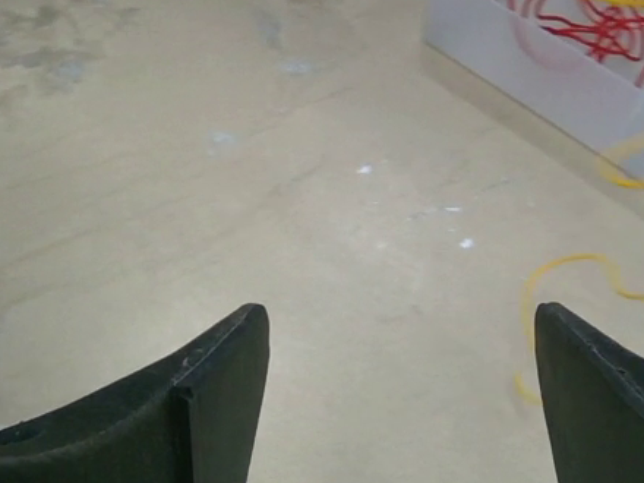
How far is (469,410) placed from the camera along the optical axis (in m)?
0.29

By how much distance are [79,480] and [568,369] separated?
0.280 ft

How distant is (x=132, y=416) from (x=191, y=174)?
286mm

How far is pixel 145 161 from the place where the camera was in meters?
0.37

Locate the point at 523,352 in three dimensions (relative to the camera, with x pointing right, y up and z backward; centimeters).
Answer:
(9.8, -5.4, -29.9)

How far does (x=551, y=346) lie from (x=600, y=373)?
0.106 feet

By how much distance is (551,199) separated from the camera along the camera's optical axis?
33.9cm

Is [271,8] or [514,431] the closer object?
[514,431]

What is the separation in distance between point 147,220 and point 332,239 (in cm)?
9.9

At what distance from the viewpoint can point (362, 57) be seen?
15.67 inches

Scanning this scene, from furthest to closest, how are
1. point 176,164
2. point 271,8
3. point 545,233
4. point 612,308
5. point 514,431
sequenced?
point 271,8 → point 176,164 → point 545,233 → point 612,308 → point 514,431

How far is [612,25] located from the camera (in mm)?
387

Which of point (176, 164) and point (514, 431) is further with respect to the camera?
point (176, 164)

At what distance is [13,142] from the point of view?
38.1 cm

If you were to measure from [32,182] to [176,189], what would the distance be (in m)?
0.08

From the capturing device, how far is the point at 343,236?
0.34 m

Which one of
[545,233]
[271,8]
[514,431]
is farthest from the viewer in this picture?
[271,8]

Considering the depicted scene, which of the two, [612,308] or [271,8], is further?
[271,8]

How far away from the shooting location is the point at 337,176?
1.168ft

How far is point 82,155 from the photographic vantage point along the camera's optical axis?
373 mm

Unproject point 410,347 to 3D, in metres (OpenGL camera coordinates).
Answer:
(0.043, -0.051, -0.305)

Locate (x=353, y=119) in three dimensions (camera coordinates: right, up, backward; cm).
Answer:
(1.9, 7.1, -37.5)

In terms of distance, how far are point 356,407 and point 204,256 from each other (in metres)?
0.11
